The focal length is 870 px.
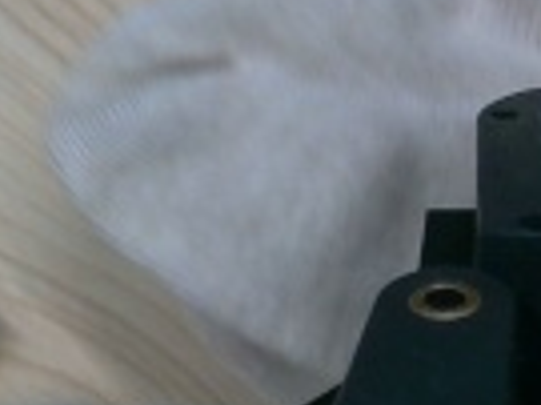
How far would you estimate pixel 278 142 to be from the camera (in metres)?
0.105

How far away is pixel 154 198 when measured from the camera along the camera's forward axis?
10.5 cm

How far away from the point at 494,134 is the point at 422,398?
0.115 ft

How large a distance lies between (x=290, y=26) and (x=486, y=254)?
0.053 m

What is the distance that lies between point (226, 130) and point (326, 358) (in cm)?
2.9

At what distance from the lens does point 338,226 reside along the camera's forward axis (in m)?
0.100

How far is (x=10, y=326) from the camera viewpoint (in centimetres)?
13.3

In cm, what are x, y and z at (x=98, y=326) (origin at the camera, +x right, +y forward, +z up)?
(-2.2, 13.1, -1.7)

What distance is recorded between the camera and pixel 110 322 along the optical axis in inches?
5.16

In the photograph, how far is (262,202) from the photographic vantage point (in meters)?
0.102

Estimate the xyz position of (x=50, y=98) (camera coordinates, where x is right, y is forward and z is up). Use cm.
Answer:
(-3.4, 15.1, 1.7)

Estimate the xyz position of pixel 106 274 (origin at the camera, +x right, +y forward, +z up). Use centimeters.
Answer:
(-2.2, 13.5, -1.0)

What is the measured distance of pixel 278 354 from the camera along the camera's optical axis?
9.9 cm

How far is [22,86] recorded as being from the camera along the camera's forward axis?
0.153 meters

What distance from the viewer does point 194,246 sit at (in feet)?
0.334
